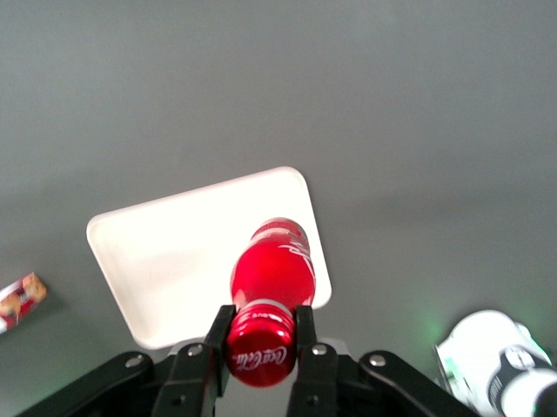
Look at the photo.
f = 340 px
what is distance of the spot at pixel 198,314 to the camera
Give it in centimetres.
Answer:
The camera sees the spot at pixel 198,314 at a depth of 59.0 cm.
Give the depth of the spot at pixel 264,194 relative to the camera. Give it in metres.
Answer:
The spot at pixel 264,194 sits 0.541 m from the camera.
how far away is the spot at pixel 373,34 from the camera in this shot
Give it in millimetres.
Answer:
From the viewpoint of this photo, the spot at pixel 373,34 is 493 mm away.
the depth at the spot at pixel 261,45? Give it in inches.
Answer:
From where the picture was taken, the spot at pixel 261,45 is about 19.2 in away.
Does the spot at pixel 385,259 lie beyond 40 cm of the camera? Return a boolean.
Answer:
True
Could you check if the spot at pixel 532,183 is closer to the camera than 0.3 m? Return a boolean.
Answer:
False
